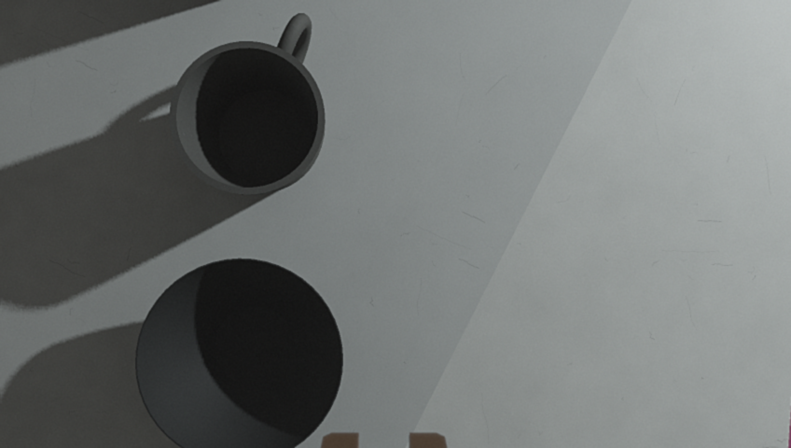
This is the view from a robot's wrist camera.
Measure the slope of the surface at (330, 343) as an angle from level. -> ~59°
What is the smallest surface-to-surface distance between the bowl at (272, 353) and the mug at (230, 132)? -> ~3.9 centimetres
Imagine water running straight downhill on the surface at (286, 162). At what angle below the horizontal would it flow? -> ~0°
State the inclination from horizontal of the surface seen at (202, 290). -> ~56°
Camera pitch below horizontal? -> ~87°
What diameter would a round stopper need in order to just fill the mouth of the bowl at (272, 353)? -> ~12.5 centimetres
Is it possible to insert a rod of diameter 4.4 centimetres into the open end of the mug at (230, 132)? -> yes
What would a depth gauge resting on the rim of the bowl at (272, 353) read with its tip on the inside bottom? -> ~5.1 centimetres
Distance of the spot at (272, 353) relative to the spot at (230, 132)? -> ~15.8 centimetres
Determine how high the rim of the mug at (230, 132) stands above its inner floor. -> ~7.3 centimetres
